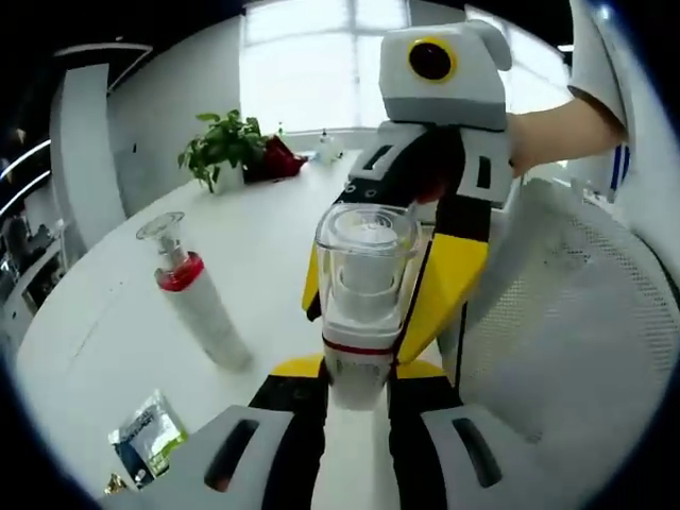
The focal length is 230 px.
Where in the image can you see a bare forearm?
[551, 125]

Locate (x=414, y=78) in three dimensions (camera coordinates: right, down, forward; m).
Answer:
(0.040, -0.100, 0.094)

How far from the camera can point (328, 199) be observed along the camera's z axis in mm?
623

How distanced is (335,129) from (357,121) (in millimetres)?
239

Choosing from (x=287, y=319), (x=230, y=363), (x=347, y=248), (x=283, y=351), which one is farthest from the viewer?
(x=287, y=319)

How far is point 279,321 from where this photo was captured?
0.261 metres

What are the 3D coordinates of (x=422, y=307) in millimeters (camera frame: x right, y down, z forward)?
(27, 18, 74)

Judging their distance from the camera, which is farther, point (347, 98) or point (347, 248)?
point (347, 98)

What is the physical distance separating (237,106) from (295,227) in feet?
7.473

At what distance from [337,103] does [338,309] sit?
7.775 feet

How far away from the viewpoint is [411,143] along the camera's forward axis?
0.377 feet

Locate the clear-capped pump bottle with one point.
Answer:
(359, 319)

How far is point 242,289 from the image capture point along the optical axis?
0.312 m

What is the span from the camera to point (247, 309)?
277 millimetres

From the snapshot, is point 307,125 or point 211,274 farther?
point 307,125

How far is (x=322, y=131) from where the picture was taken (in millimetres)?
2027

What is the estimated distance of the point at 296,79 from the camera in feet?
5.674

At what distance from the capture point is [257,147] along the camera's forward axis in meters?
0.750

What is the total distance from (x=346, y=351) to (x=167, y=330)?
1.004 feet
